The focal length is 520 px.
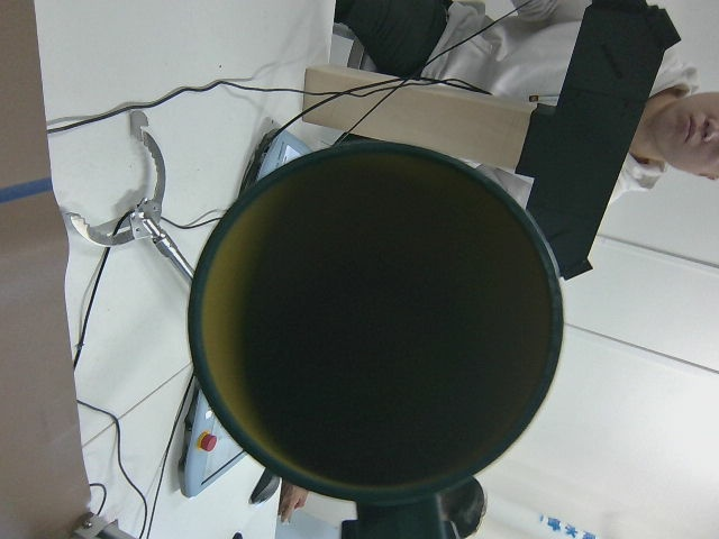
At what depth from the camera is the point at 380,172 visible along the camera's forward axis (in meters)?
0.136

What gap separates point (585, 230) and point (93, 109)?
72.0cm

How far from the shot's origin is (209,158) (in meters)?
0.748

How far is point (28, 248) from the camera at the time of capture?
39.6cm

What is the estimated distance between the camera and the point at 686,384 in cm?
219.9

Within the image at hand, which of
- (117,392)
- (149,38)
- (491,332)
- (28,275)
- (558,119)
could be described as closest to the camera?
(491,332)

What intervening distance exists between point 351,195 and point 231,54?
0.669m

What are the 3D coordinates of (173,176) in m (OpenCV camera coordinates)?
(-0.245, -0.126, 0.688)

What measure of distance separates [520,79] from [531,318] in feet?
4.006

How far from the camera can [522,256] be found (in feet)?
0.419

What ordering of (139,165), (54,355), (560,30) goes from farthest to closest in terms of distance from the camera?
(560,30)
(139,165)
(54,355)

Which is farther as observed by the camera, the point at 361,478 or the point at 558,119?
the point at 558,119

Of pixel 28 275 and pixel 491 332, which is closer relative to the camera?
pixel 491 332

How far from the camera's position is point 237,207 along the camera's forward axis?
0.123 meters

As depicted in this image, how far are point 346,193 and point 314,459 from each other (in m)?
0.071

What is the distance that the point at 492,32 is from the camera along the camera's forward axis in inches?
50.30

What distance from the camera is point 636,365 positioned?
88.71 inches

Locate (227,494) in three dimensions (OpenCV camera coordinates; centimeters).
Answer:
(-29.6, 49.7, 116.7)

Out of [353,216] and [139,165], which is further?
[139,165]

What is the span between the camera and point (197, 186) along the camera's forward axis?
2.427ft

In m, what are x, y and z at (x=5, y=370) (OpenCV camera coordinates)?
(-0.279, 0.077, 0.409)

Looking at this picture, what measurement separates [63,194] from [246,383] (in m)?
0.497

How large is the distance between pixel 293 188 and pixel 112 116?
1.717 feet
